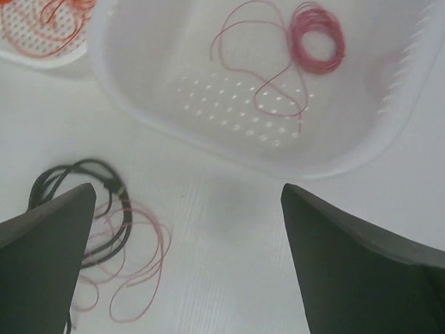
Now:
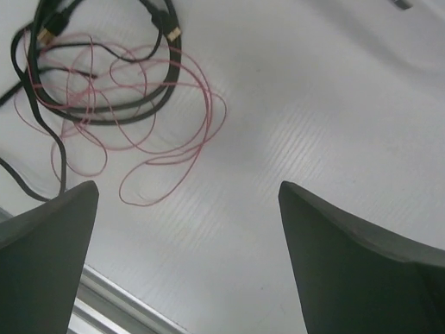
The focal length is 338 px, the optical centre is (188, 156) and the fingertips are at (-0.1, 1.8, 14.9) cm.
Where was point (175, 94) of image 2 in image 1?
[133, 230]
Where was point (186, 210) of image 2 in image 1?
[166, 312]
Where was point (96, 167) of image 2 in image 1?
[91, 300]
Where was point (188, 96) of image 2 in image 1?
[142, 228]
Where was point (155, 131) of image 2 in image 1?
[127, 260]
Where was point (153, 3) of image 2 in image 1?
[102, 175]
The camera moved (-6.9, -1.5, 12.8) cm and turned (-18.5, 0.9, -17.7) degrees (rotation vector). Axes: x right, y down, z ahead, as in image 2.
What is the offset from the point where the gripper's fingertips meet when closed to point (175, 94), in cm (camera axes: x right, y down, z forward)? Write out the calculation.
Match in image 1: (133, 230)
Lens distortion: small
Corrected for the turn = (133, 230) rotated by (18.5, -0.9, 17.7) degrees = (125, 100)
Parallax in x = 125 - 175 = -50 px
Pixels from centre = 125 - 188 = -63 px
Depth = (focal length · move right - pixels from centre · move ahead) / parallax = (338 · (-6.9) - (-63) · 12.8) / (-50) = (-2332.2 - (-806.4)) / (-50) = -1525.8 / (-50) = 30.5 cm
Right of the camera = (x - centre x) · depth / focal length = (175 - 188) · 30.5 / 338 = -1.2 cm
Down from the camera = (y - centre y) · depth / focal length = (94 - 156) · 30.5 / 338 = -5.6 cm
Offset = (right, down, depth) - fingertips = (-1.2, -5.6, 30.5) - (-0.1, 1.8, 14.9) = (-1.1, -7.4, 15.6) cm
Between the fingers? no
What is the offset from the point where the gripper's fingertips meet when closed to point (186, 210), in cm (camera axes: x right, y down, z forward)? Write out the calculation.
Match in image 1: (166, 312)
Lens distortion: small
Corrected for the turn = (166, 312) rotated by (18.5, -0.9, 17.7) degrees = (136, 182)
Parallax in x = 136 - 186 = -50 px
Pixels from centre = 136 - 188 = -52 px
Depth = (focal length · move right - pixels from centre · move ahead) / parallax = (338 · (-6.9) - (-52) · 12.8) / (-50) = (-2332.2 - (-665.6)) / (-50) = -1666.6 / (-50) = 33.3 cm
Right of the camera = (x - centre x) · depth / focal length = (186 - 188) · 33.3 / 338 = -0.2 cm
Down from the camera = (y - centre y) · depth / focal length = (210 - 156) · 33.3 / 338 = 5.3 cm
Offset = (right, down, depth) - fingertips = (-0.2, 5.3, 33.3) - (-0.1, 1.8, 14.9) = (-0.1, 3.5, 18.4) cm
Between the fingers? no
